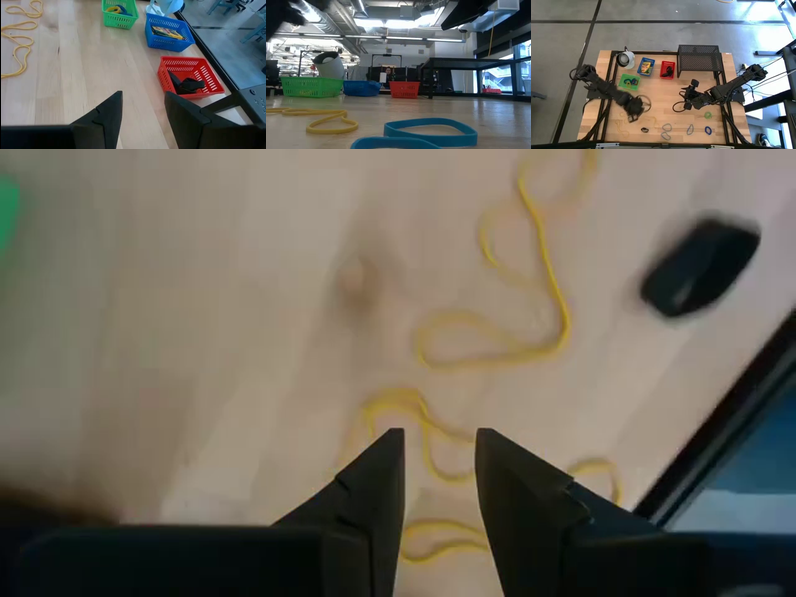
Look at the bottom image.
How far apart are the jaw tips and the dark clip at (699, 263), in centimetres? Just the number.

16.6

